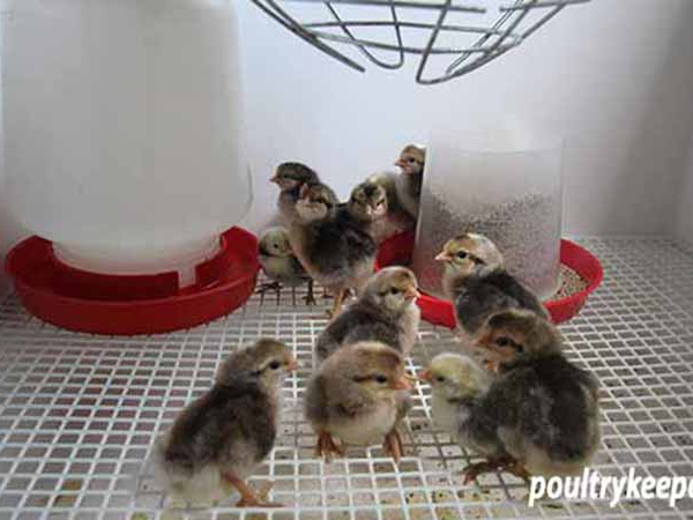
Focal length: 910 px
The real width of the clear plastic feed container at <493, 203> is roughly 13 centimetres.
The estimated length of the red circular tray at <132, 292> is 19 centimetres.
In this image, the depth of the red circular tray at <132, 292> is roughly 72 centimetres.
